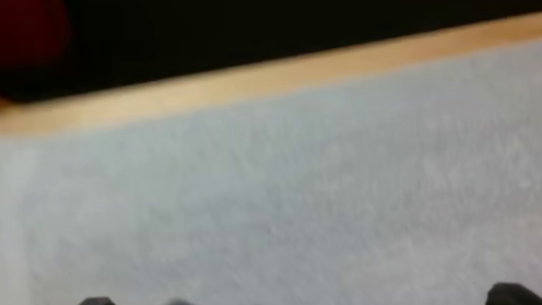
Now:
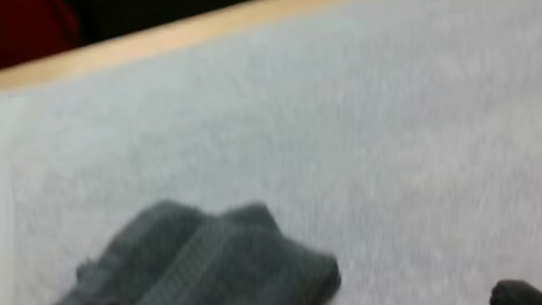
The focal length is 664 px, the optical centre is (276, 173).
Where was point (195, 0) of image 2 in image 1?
[189, 18]
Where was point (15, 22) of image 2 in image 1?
[11, 27]
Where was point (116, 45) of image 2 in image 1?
[122, 98]
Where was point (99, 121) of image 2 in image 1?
[108, 188]
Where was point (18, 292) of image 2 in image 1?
out of view
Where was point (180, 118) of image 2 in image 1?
[185, 195]
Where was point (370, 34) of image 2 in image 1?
[364, 124]
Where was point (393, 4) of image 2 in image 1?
[387, 93]
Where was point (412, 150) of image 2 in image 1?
[396, 260]
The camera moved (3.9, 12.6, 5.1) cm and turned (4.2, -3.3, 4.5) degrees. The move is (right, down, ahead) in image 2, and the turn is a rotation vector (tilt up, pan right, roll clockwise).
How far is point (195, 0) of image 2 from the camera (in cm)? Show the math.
In image 1: (189, 18)
Lens distortion: small
Corrected for the turn = (189, 18) rotated by (-4.2, 3.3, -4.5) degrees = (219, 75)
Shift in y = 75 − 0 = 75 px
Pixels from centre = 75 − 173 = -98 px
Depth = (focal length × move down − pixels from centre × move ahead) ÷ shift = (664 × 12.6 − (-98) × 5.1) ÷ 75 = (8366.4 − (-499.8)) ÷ 75 = 8866.2 ÷ 75 = 118.2 cm
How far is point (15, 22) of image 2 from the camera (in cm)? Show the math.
In image 1: (11, 27)
Lens distortion: small
Corrected for the turn = (11, 27) rotated by (-4.2, 3.3, -4.5) degrees = (49, 99)
Shift in y = 99 − 22 = 77 px
Pixels from centre = 99 − 173 = -74 px
Depth = (focal length × move down − pixels from centre × move ahead) ÷ shift = (664 × 12.6 − (-74) × 5.1) ÷ 77 = (8366.4 − (-377.4)) ÷ 77 = 8743.8 ÷ 77 = 113.6 cm
